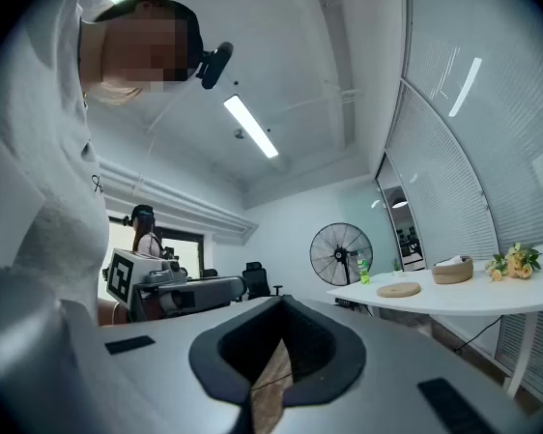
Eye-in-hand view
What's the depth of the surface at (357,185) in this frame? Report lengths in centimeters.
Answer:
262.0 cm
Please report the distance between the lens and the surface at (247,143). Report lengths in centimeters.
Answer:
272.3 cm
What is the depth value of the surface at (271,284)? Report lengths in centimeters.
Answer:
295.0 cm
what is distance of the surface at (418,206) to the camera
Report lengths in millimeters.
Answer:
1225 mm
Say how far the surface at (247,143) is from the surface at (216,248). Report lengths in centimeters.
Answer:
214.0 cm
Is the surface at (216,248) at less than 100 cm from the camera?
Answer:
nope
